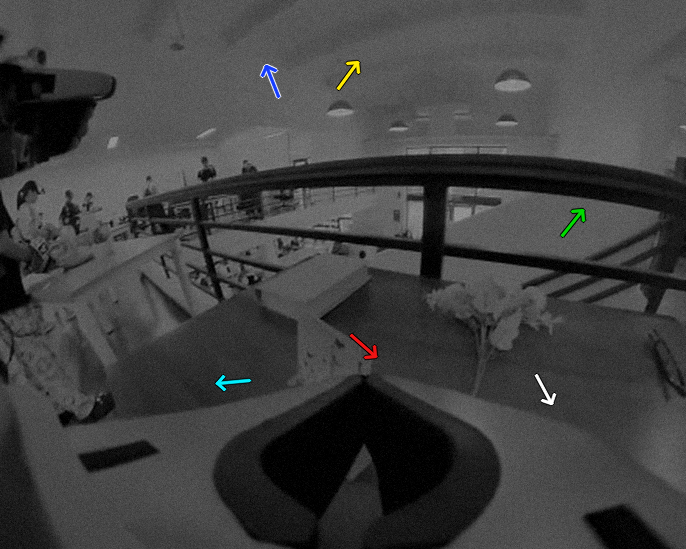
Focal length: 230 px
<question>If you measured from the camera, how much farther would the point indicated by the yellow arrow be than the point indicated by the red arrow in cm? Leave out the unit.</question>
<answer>346.9</answer>
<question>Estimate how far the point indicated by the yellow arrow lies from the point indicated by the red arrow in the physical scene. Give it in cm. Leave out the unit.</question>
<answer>568.7</answer>
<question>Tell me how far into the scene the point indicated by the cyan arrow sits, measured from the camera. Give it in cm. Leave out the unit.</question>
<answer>32.1</answer>
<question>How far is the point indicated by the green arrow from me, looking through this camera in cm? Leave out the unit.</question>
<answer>120.5</answer>
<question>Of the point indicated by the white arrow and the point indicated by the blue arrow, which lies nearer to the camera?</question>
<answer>point indicated by the white arrow</answer>
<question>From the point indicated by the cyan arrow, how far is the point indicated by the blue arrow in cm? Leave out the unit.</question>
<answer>573.7</answer>
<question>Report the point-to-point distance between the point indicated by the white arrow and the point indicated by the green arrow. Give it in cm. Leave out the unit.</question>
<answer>194.1</answer>
